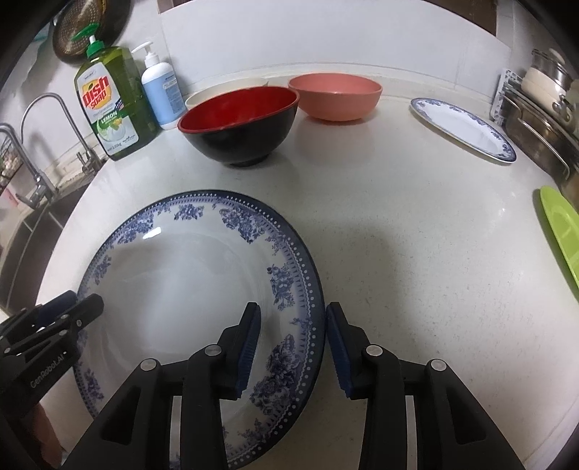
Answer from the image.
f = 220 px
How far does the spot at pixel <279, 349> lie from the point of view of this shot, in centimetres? 10.9 cm
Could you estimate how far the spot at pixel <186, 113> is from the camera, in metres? 0.185 m
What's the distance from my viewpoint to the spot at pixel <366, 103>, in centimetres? 21.8 cm
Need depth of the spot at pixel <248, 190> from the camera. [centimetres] 19.3 cm
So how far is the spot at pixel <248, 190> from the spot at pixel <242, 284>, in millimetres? 92 mm
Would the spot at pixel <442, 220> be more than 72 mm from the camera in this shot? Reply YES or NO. YES
